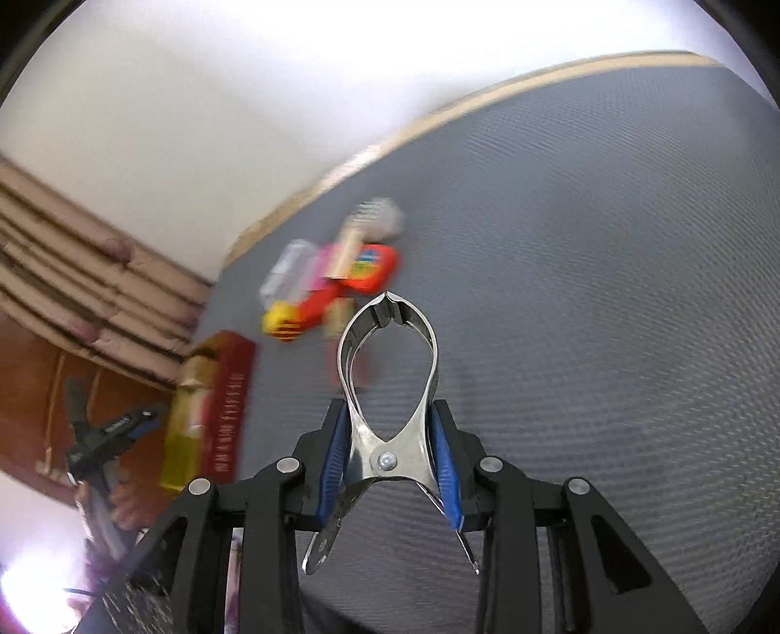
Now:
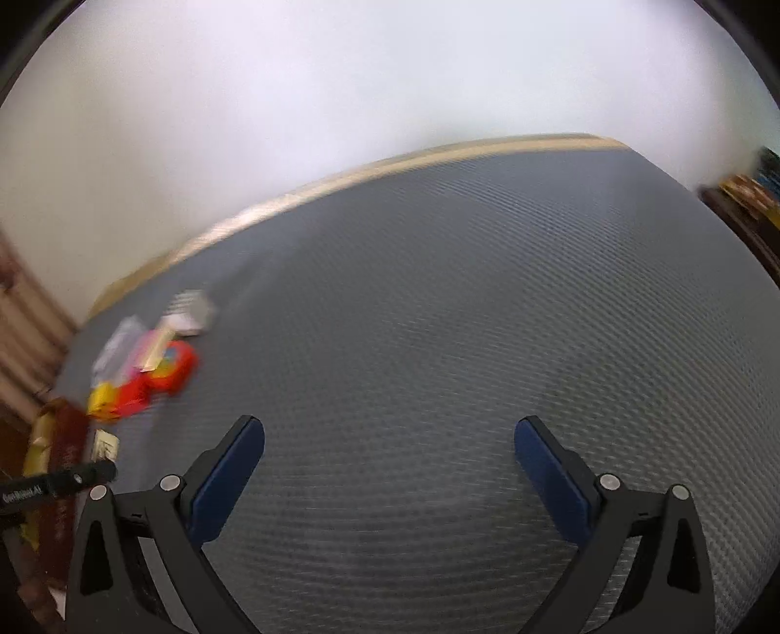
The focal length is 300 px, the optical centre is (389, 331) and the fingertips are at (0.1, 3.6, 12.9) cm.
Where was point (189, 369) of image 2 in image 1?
[392, 268]
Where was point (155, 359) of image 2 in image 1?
[346, 265]
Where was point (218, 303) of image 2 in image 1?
[403, 209]
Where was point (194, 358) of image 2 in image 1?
[396, 257]
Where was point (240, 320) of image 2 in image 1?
[437, 219]
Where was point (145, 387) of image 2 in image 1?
[336, 296]
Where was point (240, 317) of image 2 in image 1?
[435, 216]
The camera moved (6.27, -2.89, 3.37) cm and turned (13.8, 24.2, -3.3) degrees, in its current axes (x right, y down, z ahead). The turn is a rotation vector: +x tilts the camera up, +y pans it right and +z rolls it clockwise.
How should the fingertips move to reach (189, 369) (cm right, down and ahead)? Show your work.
Match in image 1: (392, 268)
Lens distortion: too large to triangulate
Depth: about 20.8 cm
Right of the camera: about -16.7 cm
Down from the camera: about 3.2 cm
Offset = (right, down, depth) - fingertips = (-16.7, 3.2, 20.8) - (0.1, 3.6, 12.9) = (-16.8, -0.4, 7.9) cm
Between the fingers? no
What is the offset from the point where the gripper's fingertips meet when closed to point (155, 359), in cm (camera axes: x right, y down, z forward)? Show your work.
Match in image 1: (346, 265)
Lens distortion: too large to triangulate
Depth: about 21.5 cm
Right of the camera: about -21.8 cm
Down from the camera: about 2.6 cm
Offset = (right, down, depth) - fingertips = (-21.8, 2.6, 21.5) - (0.1, 3.6, 12.9) = (-21.9, -1.0, 8.6) cm
Between the fingers? no
